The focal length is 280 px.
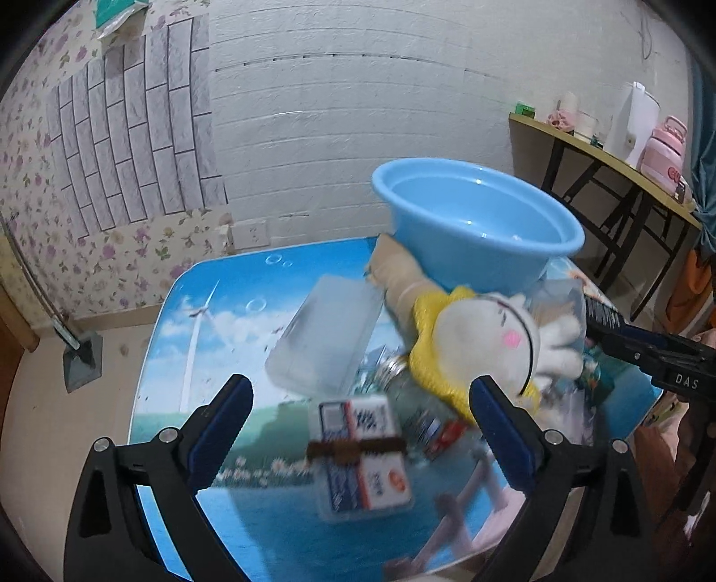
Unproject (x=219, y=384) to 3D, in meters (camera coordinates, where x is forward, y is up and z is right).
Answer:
(0.195, -0.069, -0.113)

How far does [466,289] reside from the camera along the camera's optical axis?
0.21 metres

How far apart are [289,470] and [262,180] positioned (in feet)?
2.38

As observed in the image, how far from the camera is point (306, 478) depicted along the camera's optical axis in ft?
0.48

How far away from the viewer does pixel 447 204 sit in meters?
0.37

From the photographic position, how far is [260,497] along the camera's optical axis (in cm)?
13.4

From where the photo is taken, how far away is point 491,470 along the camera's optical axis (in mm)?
146

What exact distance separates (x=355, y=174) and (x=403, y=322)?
0.64 meters

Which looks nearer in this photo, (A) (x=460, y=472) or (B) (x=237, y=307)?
(A) (x=460, y=472)

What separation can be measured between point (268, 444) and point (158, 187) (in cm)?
80.4

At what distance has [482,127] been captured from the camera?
0.67 meters

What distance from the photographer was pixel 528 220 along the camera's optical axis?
32.0cm

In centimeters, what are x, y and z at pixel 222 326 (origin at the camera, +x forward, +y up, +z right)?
(24.1, -2.6, -13.2)

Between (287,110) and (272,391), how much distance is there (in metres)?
0.67

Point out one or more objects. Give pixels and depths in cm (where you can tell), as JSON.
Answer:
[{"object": "round blue plastic basin", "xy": [475, 224]}, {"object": "soft white-and-yellow plush toy", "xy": [488, 345], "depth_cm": 14.2}, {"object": "printed blue table", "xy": [215, 323], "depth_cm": 24.4}]

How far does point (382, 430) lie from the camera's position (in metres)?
0.14

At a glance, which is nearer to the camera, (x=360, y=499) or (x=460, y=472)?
(x=360, y=499)

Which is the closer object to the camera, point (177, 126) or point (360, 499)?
point (360, 499)
